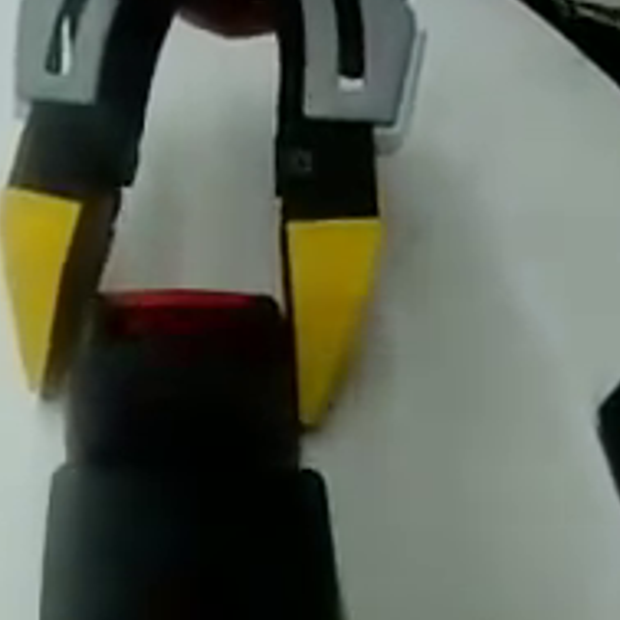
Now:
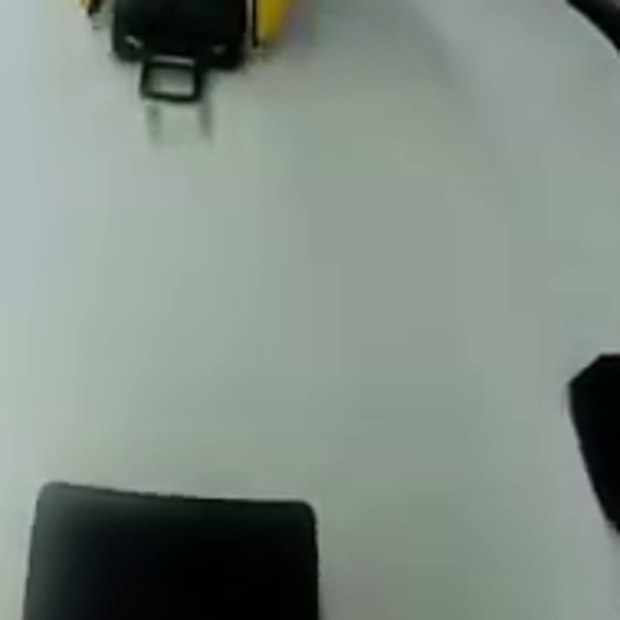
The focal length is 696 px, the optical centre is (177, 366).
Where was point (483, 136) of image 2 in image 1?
[509, 185]
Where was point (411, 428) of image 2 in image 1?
[442, 455]
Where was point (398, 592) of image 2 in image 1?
[431, 611]
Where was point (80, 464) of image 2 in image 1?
hidden
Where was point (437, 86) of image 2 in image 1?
[463, 140]
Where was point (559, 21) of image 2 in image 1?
[581, 77]
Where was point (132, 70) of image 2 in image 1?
moved
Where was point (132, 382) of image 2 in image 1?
hidden
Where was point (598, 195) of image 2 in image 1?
out of view
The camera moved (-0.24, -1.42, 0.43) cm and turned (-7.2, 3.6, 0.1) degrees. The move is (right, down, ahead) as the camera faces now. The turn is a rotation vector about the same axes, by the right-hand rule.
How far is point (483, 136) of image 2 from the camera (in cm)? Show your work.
Match in image 1: (509, 185)
Lens distortion: too large to triangulate
Depth ≈ 24.1 cm
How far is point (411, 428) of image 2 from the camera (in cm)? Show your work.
Match in image 1: (442, 455)
Lens distortion: too large to triangulate
Depth ≈ 16.6 cm
